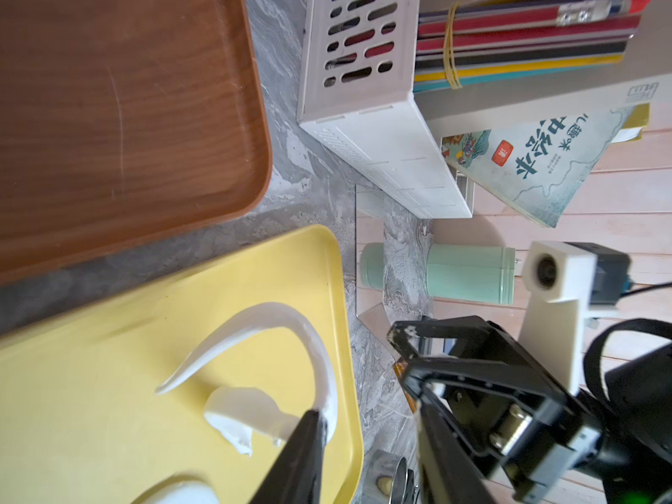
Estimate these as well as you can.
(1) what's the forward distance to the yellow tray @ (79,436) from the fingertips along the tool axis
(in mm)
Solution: 6 mm.
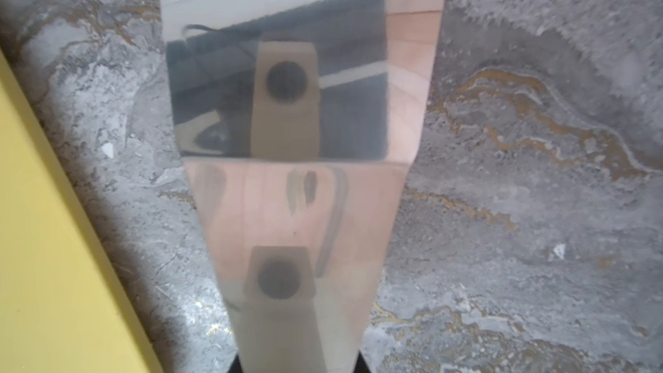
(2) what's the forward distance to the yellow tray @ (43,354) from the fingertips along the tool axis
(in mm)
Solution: 16 mm.
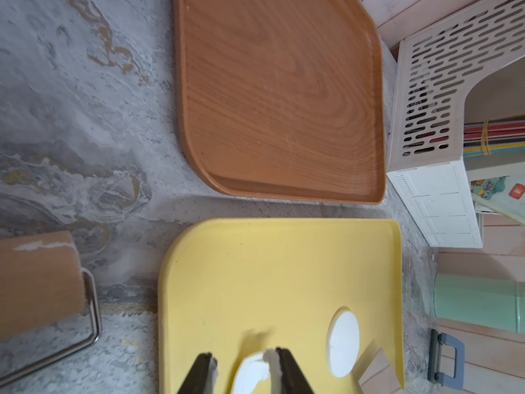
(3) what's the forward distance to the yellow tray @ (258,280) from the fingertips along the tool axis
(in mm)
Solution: 79 mm.
